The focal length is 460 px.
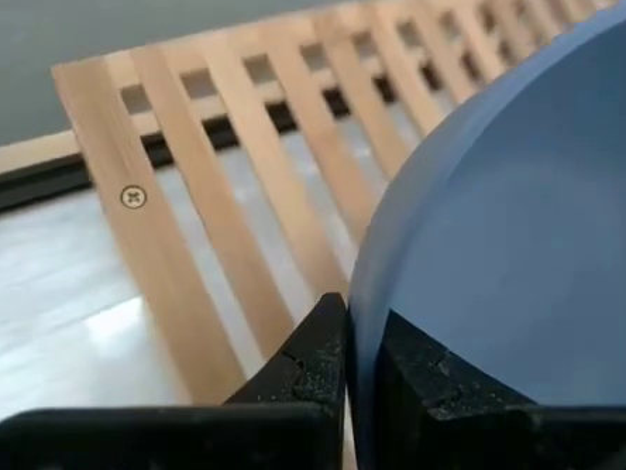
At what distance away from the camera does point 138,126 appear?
17.6cm

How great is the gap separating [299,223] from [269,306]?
0.037 m

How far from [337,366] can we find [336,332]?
0.53 inches

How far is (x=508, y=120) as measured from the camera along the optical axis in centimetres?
11.3

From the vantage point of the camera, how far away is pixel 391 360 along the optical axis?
74 mm

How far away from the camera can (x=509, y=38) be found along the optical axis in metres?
0.266

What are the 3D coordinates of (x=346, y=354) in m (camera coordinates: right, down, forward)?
(0.006, 0.021, 0.080)

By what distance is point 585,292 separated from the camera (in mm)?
144

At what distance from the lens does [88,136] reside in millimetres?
165

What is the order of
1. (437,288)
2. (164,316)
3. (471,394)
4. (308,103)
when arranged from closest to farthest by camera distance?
(471,394)
(437,288)
(164,316)
(308,103)

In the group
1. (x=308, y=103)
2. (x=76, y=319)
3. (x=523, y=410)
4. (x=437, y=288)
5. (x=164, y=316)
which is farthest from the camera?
(x=76, y=319)

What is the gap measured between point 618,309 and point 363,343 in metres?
0.108

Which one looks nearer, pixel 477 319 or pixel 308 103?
pixel 477 319

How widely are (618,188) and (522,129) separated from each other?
4.5cm

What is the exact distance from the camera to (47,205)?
1.027ft

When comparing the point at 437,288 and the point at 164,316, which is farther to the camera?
the point at 164,316

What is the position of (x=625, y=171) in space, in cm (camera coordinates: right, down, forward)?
(9.2, -1.9, 13.5)

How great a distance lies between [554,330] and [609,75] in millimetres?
76

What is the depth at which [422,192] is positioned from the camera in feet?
0.279

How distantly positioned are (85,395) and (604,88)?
322 mm

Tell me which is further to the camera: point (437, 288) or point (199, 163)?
point (199, 163)

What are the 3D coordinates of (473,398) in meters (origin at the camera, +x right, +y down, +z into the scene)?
(0.021, 0.022, 0.060)

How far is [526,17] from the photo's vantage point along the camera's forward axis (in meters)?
0.278
